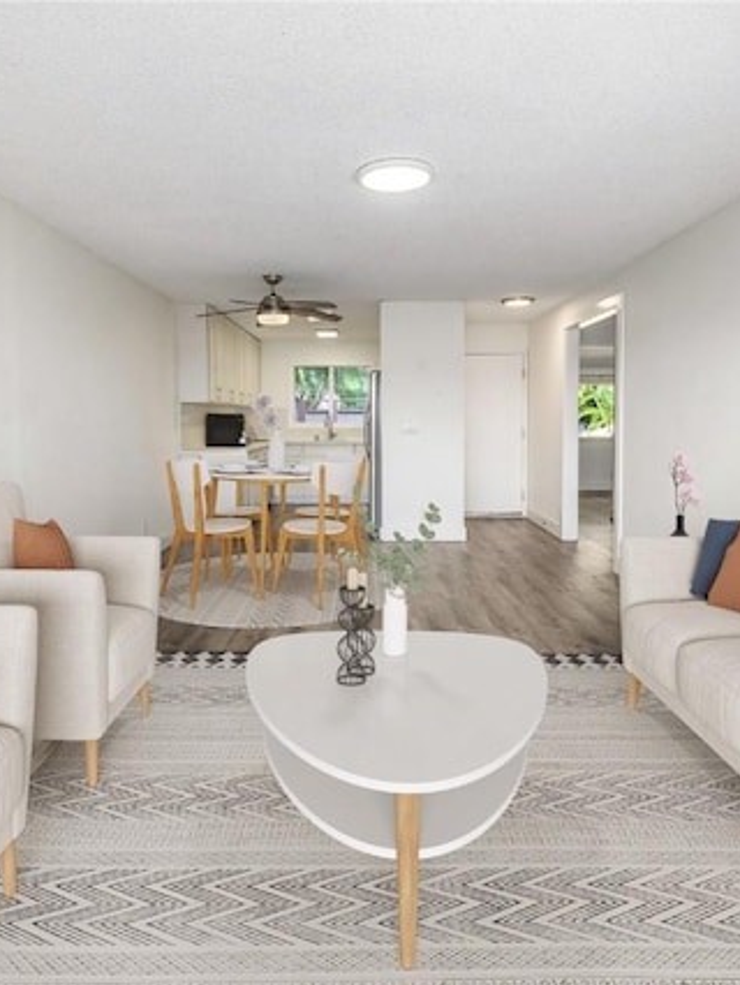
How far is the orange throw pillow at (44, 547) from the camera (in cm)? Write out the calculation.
Edges: (12, 546), (72, 547)
Real size ≈ 21.7 cm
Size in pixels = sqrt((72 - 12)^2 + (547 - 546)^2) = 60 px
Focal length ≈ 740 px
Distance = focal length * real size / size in pixels = 740 * 21.7 / 60 = 267.6 cm
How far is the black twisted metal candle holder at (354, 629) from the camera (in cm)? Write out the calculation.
Edges: (356, 585), (356, 686)
Real size ≈ 28.1 cm
Size in pixels = 686 - 585 = 101 px
Distance = focal length * real size / size in pixels = 740 * 28.1 / 101 = 205.9 cm
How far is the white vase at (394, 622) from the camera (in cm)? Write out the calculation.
Edges: (395, 587), (394, 657)
Real size ≈ 20.8 cm
Size in pixels = sqrt((395 - 394)^2 + (657 - 587)^2) = 70 px
Distance = focal length * real size / size in pixels = 740 * 20.8 / 70 = 219.9 cm
